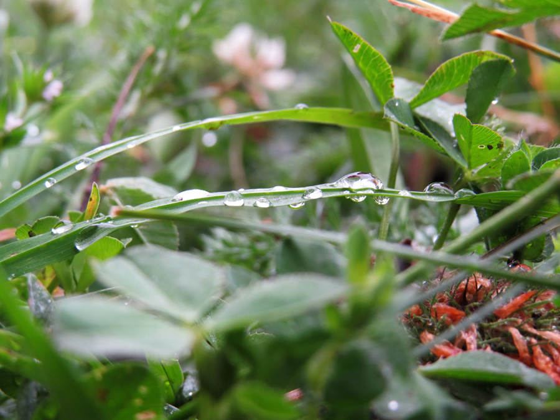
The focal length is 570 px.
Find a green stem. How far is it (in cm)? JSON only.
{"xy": [390, 181], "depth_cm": 9.3}
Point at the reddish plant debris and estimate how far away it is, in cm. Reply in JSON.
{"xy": [514, 305], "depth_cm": 7.4}
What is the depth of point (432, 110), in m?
0.099
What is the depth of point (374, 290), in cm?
5.4
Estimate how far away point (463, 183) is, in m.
0.089
